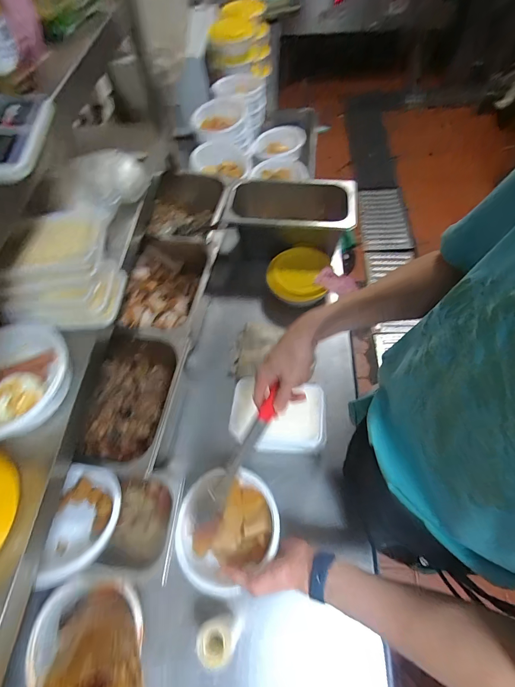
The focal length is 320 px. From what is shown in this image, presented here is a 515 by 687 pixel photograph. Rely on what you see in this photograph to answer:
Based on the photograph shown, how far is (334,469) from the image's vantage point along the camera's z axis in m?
0.66

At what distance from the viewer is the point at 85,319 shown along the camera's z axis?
53.1cm

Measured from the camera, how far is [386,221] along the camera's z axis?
2.21m

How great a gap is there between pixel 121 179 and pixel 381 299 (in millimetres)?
584

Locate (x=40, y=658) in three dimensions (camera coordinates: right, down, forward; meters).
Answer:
(-0.323, 0.469, 0.482)

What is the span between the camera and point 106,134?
903 millimetres

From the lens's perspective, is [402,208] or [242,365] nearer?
[242,365]

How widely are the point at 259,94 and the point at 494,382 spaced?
4.260 feet

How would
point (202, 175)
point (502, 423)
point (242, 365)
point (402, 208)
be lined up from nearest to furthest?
1. point (502, 423)
2. point (242, 365)
3. point (202, 175)
4. point (402, 208)

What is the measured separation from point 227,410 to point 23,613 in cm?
44.0

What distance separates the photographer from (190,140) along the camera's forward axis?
1345 mm

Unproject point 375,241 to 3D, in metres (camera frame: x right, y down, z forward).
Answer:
(0.774, -0.669, 2.130)

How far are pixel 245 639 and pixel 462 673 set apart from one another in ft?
1.38

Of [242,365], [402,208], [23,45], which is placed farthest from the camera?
[402,208]

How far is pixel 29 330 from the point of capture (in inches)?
19.89

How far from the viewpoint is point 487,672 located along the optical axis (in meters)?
0.31

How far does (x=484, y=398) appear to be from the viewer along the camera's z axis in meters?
0.30

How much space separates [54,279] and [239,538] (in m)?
0.50

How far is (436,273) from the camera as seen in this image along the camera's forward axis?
446 millimetres

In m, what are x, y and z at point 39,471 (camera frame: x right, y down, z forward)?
(-0.313, 0.184, 0.466)

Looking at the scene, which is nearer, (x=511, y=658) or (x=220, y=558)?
(x=511, y=658)

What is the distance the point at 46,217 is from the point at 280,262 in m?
0.53
